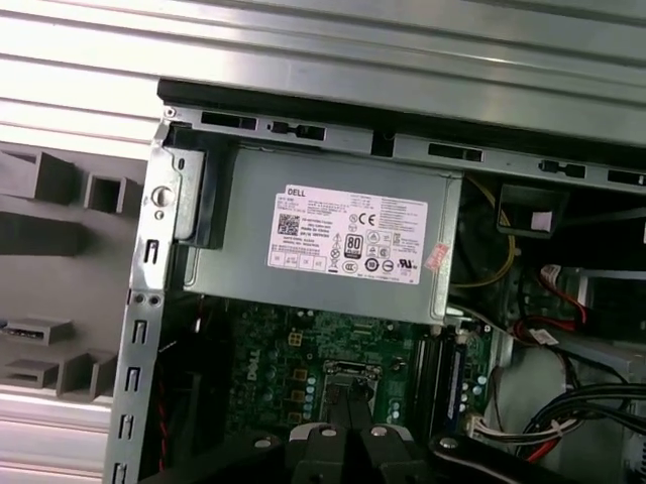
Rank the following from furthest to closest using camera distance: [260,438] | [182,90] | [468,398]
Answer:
1. [468,398]
2. [182,90]
3. [260,438]

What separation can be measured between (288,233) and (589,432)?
0.355 metres

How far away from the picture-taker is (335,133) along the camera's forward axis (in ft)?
0.639

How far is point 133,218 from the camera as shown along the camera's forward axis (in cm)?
35.3

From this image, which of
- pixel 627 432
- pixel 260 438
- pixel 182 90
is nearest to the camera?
pixel 260 438

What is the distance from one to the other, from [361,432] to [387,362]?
0.232m

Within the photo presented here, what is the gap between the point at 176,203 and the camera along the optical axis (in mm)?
189

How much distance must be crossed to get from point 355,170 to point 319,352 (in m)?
0.189

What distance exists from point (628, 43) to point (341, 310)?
0.397 metres

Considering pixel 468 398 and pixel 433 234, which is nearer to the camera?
pixel 433 234

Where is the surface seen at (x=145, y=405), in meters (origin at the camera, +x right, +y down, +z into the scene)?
(-0.082, 0.074, 0.185)

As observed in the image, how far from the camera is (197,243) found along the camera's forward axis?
192mm

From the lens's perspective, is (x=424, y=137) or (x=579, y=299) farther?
(x=579, y=299)

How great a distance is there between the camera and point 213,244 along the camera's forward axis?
0.198m

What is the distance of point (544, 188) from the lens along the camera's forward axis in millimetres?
205

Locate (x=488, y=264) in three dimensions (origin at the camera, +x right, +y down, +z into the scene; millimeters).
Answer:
(149, 15, 357)

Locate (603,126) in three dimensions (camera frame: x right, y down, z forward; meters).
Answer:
(0.266, -0.115, 0.374)

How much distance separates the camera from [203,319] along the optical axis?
0.301m

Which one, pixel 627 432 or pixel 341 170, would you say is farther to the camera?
pixel 627 432

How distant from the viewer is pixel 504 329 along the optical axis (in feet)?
1.097

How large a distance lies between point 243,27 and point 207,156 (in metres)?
0.238

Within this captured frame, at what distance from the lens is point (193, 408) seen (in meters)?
0.198

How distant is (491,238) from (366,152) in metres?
0.211
